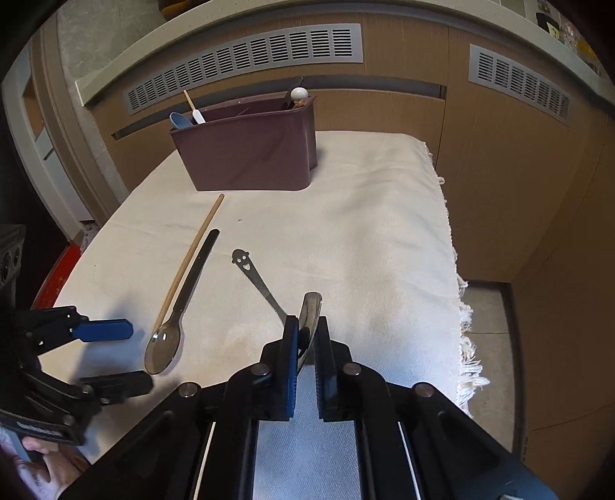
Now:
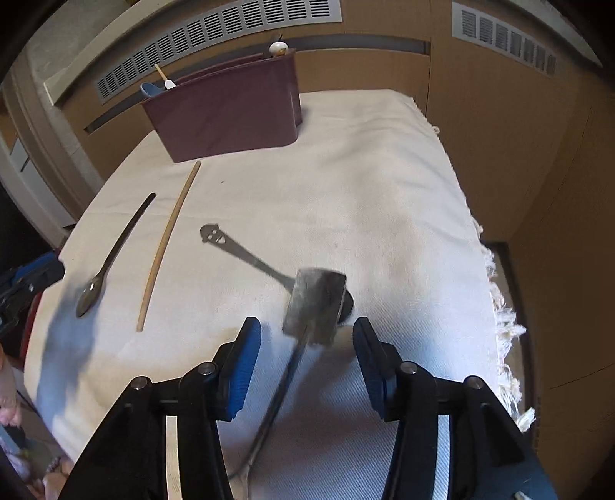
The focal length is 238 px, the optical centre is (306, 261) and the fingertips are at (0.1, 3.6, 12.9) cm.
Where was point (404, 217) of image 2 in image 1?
[390, 277]
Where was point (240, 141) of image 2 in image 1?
[258, 181]
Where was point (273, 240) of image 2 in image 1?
[277, 284]
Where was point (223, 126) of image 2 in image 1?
[244, 166]
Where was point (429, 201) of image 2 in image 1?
[417, 261]
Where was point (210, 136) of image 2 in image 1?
[232, 171]
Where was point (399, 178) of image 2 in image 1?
[393, 237]
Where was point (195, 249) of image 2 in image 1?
[211, 281]
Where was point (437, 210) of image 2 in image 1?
[423, 270]
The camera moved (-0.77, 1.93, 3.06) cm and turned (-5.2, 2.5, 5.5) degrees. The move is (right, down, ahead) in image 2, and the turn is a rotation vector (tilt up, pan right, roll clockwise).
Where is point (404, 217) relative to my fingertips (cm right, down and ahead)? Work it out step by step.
Same point in image 1: (390, 277)
Lens distortion: too large to triangulate
Depth by eye: about 15.1 cm
Right of the camera: about 6.8 cm
Down from the camera: about -3.0 cm
Offset = (right, down, depth) - fingertips = (6.8, -3.0, 15.1) - (0.1, 3.6, 12.9) = (6.7, -6.6, 2.2) cm
Between the fingers? no
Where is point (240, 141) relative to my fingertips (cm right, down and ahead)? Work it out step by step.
Same point in image 1: (258, 181)
Lens distortion: too large to triangulate
Depth by eye: about 23.9 cm
Right of the camera: about -7.6 cm
Down from the camera: about -13.7 cm
Offset = (right, down, depth) - fingertips = (-7.6, -13.7, 23.9) - (0.1, 3.6, 12.9) = (-7.7, -17.3, 11.0) cm
Between the fingers? no
